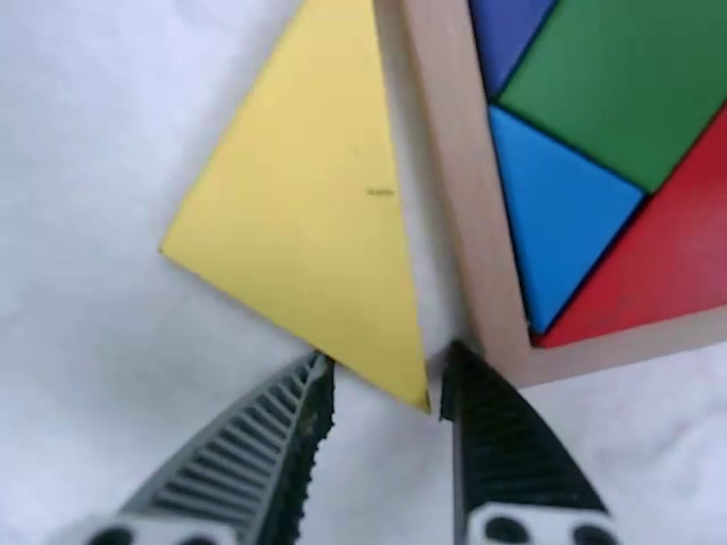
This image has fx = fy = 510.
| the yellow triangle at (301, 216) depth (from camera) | 4 inches. |
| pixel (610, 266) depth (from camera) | 4 inches. |
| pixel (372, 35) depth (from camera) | 4 inches. |
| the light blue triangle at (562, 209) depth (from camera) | 4 inches. |
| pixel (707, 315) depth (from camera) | 4 inches. |
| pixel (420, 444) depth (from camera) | 5 inches. |
